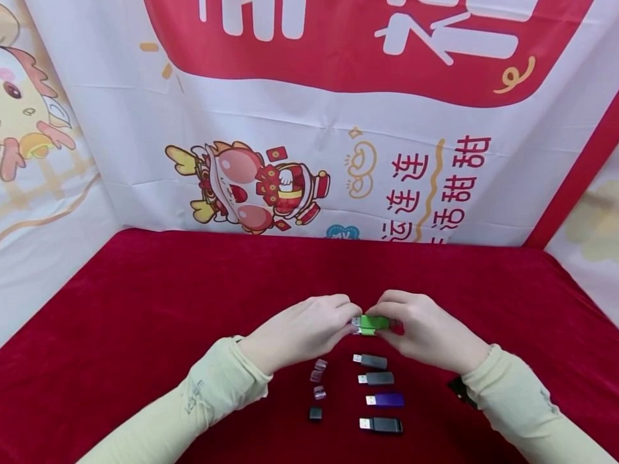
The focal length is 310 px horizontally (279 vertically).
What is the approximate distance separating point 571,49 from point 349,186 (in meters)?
0.425

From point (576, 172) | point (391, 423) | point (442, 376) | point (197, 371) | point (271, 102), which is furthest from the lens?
point (576, 172)

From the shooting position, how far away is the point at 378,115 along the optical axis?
0.558 metres

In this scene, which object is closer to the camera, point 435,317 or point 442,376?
point 435,317

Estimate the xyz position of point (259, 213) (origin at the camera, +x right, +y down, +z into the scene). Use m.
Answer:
(-0.110, -0.047, 0.696)

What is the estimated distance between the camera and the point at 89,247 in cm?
67.6

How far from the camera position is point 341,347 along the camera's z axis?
0.493m

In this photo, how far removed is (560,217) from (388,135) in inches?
18.23

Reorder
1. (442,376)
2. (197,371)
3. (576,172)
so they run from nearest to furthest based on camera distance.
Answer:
1. (197,371)
2. (442,376)
3. (576,172)

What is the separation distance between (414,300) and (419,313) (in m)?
0.021

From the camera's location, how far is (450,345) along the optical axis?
1.042 feet

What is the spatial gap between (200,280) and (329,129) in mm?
404

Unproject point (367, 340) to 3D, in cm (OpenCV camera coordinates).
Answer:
(9.6, 19.7, 50.3)

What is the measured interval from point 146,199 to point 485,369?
71.9 cm

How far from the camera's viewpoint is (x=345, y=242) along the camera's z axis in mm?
730

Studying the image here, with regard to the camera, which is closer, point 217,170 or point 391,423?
point 391,423

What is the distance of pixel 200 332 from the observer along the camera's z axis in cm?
51.2

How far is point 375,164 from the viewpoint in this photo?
0.626 m

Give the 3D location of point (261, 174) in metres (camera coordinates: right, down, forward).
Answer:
(-0.097, -0.130, 0.632)

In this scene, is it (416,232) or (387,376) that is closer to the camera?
(387,376)

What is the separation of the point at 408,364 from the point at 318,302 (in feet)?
0.708

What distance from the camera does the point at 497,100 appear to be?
50.7 centimetres

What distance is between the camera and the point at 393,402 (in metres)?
0.417
